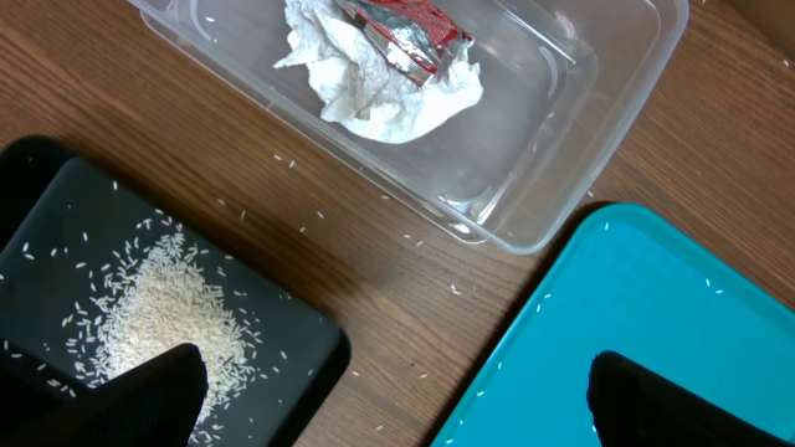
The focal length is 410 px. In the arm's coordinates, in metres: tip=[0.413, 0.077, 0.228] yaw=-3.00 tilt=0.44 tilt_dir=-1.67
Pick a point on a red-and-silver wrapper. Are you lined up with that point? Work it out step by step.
Red-and-silver wrapper: pixel (417, 37)
Where the gripper would land: (364, 259)
Offset right in the image ≈ 0.032 m
Offset up in the image ≈ 0.153 m
Image right, in the arm's axes = (cos(yaw), sin(yaw)) = (cos(-3.00), sin(-3.00)) = (-0.990, -0.141)
Image up, in the arm's axes = (-sin(yaw), cos(yaw)) = (0.141, -0.990)
Move = offset right × image right + offset up × image up = 0.032 × (-0.990, -0.141) + 0.153 × (0.141, -0.990) = (-0.010, -0.156) m
New position = tip + move = (0.413, 0.077) + (-0.010, -0.156) = (0.403, -0.079) m
Length of the move = √((-0.010)² + (-0.156)²) = 0.156 m
Lined up (within 0.02 m)? 0.156 ≥ 0.02, so no
